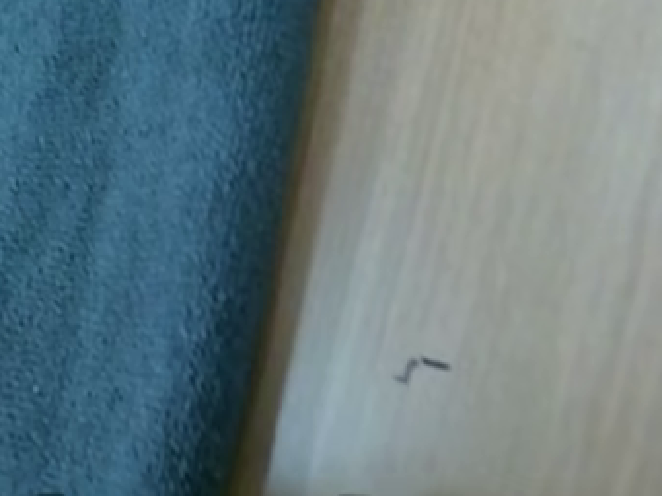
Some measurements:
**Question:** Based on this photo, what's the distance between the spot at <24, 70> and the spot at <61, 316>?
A) 3.0 cm
B) 6.1 cm
**Answer:** B) 6.1 cm

**Question:** How far does the camera sit from the spot at <275, 26>?
A) 15.5 cm
B) 26.3 cm
C) 9.2 cm
**Answer:** A) 15.5 cm

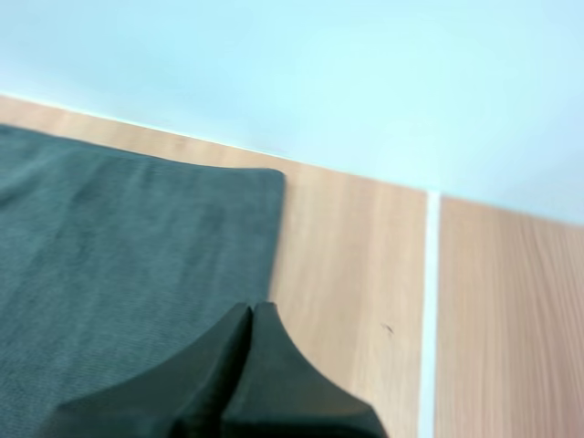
**Question:** Based on this photo, what's the distance between the spot at <141, 200> and the spot at <478, 282>?
A) 32.9 cm
B) 54.7 cm
C) 19.8 cm
**Answer:** A) 32.9 cm

**Question:** How far does the camera sit from the spot at <542, 343>?
A) 16.6 cm
B) 30.6 cm
**Answer:** B) 30.6 cm

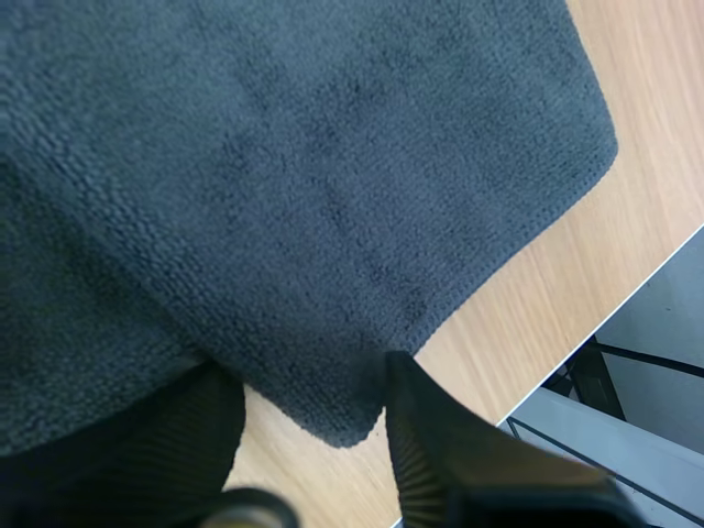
**Question:** Based on this photo, what's the distance between the spot at <128, 84> and the spot at <494, 262>?
A) 23.8 cm
B) 11.3 cm
**Answer:** B) 11.3 cm

**Question:** How far does the camera sit from the spot at <420, 418>?
A) 6.7 cm
B) 4.8 cm
**Answer:** A) 6.7 cm

